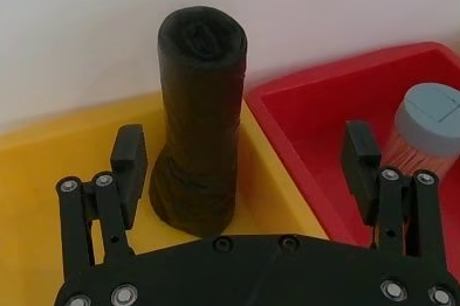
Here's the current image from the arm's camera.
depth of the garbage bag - 23.1 centimetres
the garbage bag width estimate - 3.9 centimetres
